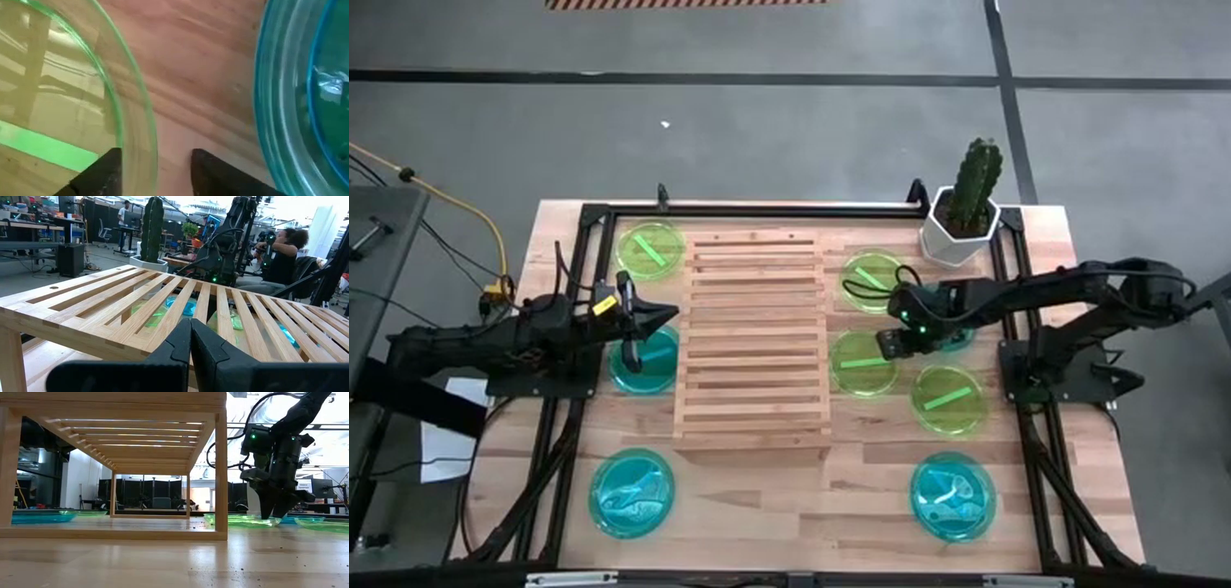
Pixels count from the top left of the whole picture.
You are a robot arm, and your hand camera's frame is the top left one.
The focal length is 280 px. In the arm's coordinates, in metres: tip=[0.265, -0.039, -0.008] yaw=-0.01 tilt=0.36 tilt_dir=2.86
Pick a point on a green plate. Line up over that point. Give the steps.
Green plate: at (0, 110)
Going straight down, the gripper lands at: (165, 154)
Offset right in the picture ~ -0.079 m
Offset up in the picture ~ 0.012 m
Picture right, in the arm's axes = (cos(yaw), sin(yaw)) = (cos(-0.01), sin(-0.01)) = (1.000, -0.010)
Picture up, in the arm's axes = (-sin(yaw), cos(yaw)) = (0.010, 1.000)
Move = offset right * picture right + offset up * picture up = -0.079 * (1.000, -0.010) + 0.012 * (0.010, 1.000) = (-0.079, 0.013) m
New position = tip + move = (0.265, -0.039) + (-0.079, 0.013) = (0.186, -0.026) m
Length of the move = sqrt((-0.079)**2 + 0.013**2) = 0.080 m
Lined up before moving (within 0.02 m)? 0.080 >= 0.02, so no
